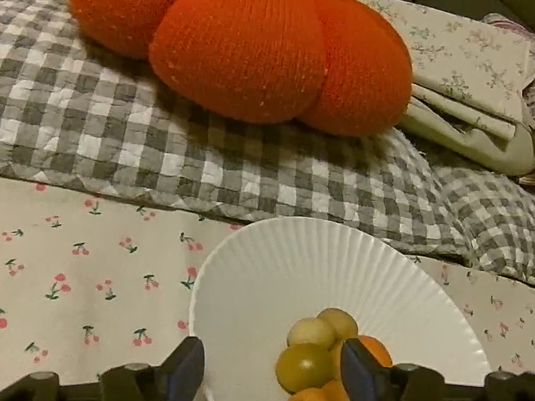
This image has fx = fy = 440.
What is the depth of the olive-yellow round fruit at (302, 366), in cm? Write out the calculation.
Physical size ≈ 3.1 cm
Edges: (275, 373), (330, 360)
Apparent size = √((330 - 275)² + (373 - 360)²) = 57 px
Depth = focal length · physical size / apparent size = 440 · 3.1 / 57 = 23.9 cm
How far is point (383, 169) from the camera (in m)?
0.405
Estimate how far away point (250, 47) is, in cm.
27.1
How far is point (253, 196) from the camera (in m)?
0.323
